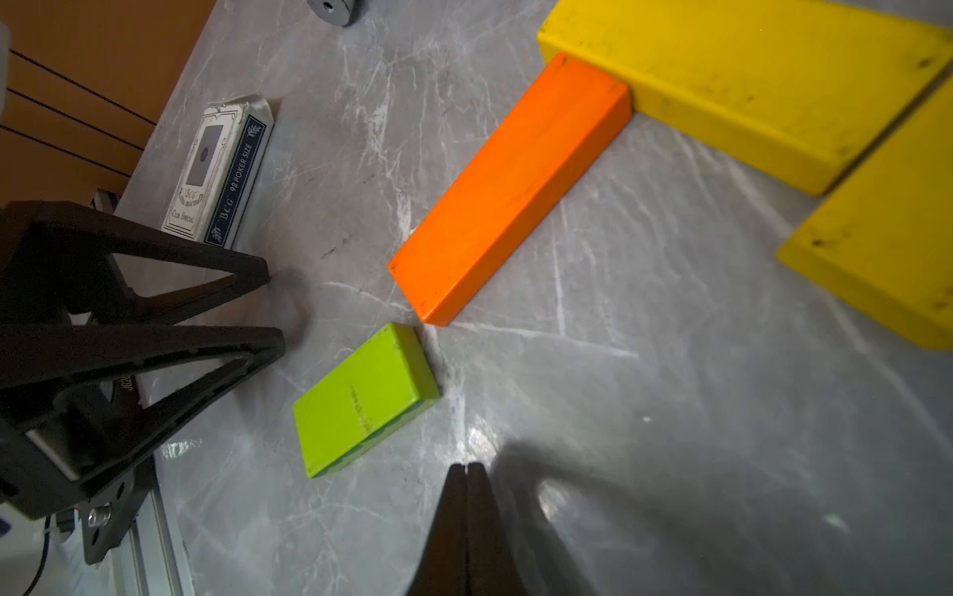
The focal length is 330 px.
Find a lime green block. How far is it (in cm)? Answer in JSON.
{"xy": [378, 388], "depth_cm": 11.6}
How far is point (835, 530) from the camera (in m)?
0.067
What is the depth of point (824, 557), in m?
0.067
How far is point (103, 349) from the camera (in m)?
0.105
